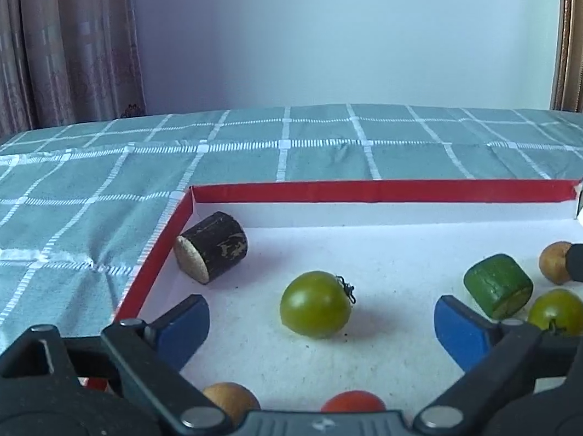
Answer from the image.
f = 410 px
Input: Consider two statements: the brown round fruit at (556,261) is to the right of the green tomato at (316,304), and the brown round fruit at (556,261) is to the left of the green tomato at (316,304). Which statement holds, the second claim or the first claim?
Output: The first claim
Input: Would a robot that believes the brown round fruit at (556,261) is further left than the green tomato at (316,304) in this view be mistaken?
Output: Yes
